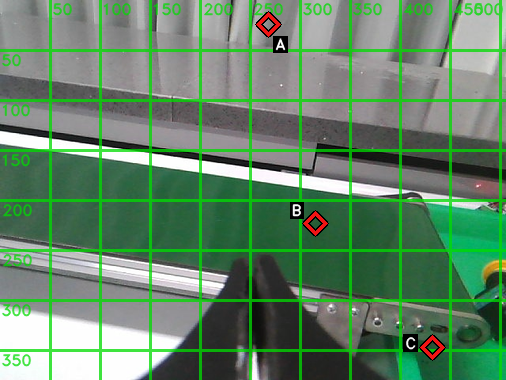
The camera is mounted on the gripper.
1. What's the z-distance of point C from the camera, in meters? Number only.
0.329
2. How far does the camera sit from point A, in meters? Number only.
1.110
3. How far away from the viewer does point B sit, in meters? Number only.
0.352
